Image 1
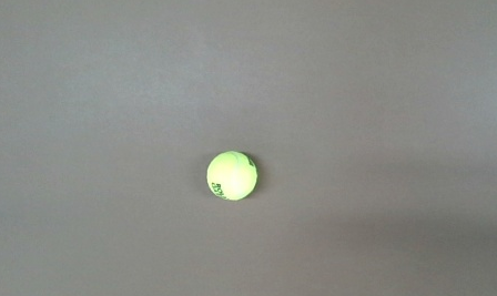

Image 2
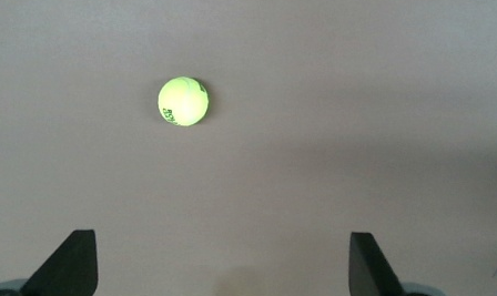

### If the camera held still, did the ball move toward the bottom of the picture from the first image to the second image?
No

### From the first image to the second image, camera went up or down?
Down

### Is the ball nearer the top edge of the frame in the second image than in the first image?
Yes

